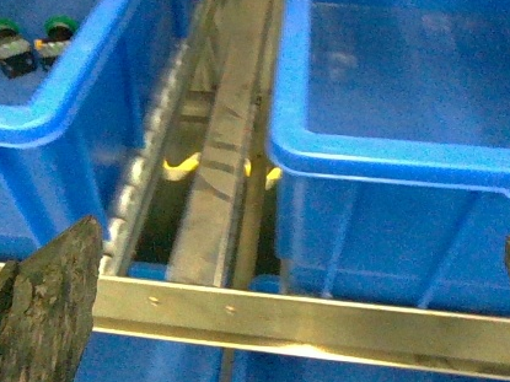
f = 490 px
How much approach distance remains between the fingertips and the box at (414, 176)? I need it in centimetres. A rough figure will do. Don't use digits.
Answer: Twelve centimetres.
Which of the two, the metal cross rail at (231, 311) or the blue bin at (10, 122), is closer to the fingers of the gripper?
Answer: The blue bin.
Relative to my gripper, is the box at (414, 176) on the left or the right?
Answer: Right.
